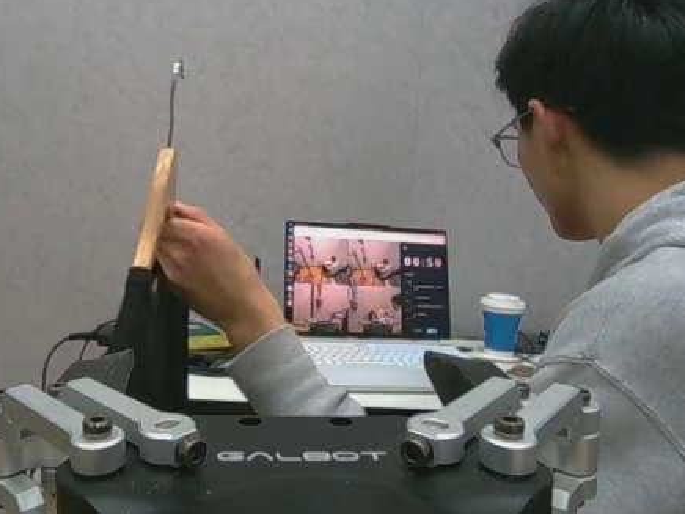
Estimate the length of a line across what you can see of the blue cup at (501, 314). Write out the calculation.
True size: about 11.6 cm
Edges: (496, 351), (504, 294)
Size in the image = sqrt((504 - 496)^2 + (351 - 294)^2) = 58 px
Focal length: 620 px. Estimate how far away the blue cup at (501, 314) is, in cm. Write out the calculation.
Distance = focal length * true size / size in the image = 620 * 11.6 / 58 = 124.0 cm
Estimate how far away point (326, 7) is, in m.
1.40
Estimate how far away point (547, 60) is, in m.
0.60
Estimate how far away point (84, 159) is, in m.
1.39
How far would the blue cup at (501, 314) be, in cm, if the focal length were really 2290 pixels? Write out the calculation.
Distance = focal length * true size / size in the image = 2290 * 11.6 / 58 = 458.0 cm
